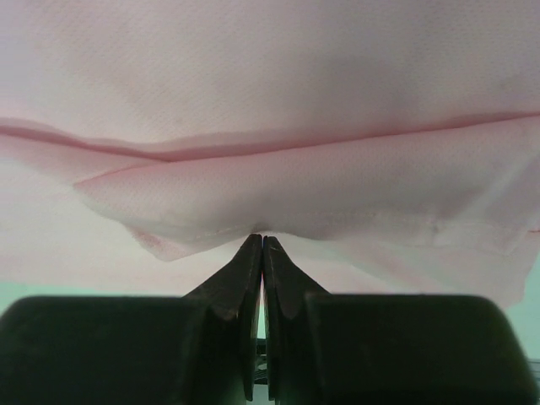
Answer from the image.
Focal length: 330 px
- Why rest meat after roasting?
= To help it keep its juices
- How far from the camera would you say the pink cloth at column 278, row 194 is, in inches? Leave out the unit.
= 4.9
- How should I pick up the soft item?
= Pinch a fold and lift gently
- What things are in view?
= A folded pink cloth on a pale green surface, and the two dark fingers of a gripper.
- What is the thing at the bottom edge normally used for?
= Gripping and holding objects
